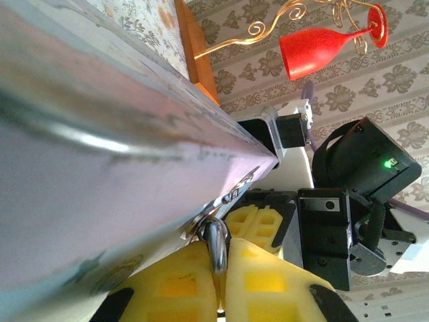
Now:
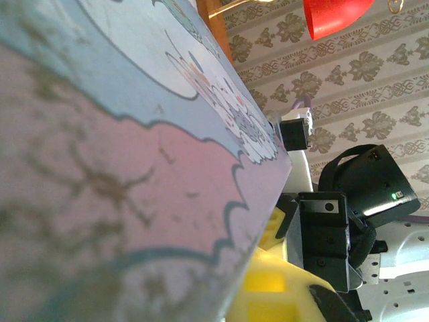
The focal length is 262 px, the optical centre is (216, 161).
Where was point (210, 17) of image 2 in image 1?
[195, 58]
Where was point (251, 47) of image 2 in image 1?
[235, 80]
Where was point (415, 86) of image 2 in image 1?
[384, 115]
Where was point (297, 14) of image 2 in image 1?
[277, 51]
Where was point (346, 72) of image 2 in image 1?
[323, 103]
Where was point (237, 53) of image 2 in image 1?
[222, 86]
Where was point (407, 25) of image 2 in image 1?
[374, 62]
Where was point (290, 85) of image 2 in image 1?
hidden
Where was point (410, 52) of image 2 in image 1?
[378, 86]
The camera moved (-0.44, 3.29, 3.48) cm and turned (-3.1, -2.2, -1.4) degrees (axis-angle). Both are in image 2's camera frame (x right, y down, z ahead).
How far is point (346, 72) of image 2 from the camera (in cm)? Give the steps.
In image 1: (323, 103)
Lens distortion: small
Corrected for the turn = (323, 103) rotated by (3.1, 2.2, 1.4) degrees = (338, 90)
Parallax in y = 90 - 72 = 18 px
Pixels from centre = 90 - 161 = -71 px
Depth = (focal length * move down - pixels from centre * move ahead) / parallax = (262 * 3.29 - (-71) * 3.48) / 18 = (861.98 - (-247.08)) / 18 = 1109.06 / 18 = 61.6 cm
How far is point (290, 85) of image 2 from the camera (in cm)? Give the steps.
In image 1: hidden, so can't triangulate
Estimated depth ~ 65.0 cm
